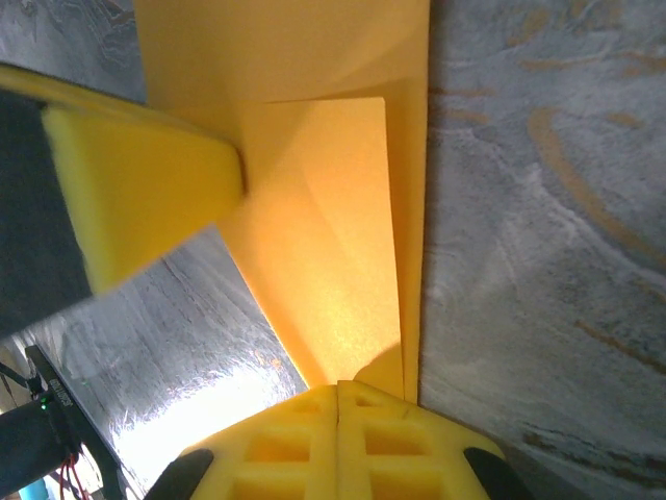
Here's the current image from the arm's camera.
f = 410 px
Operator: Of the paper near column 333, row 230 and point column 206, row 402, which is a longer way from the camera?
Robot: Point column 206, row 402.
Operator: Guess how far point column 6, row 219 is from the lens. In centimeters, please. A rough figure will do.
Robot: 7 cm.
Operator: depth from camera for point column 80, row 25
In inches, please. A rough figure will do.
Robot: 6 in.
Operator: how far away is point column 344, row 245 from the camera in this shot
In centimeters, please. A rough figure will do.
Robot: 8 cm.
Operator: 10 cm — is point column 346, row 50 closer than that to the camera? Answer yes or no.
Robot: Yes.
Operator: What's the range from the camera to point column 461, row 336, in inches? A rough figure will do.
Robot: 3 in.
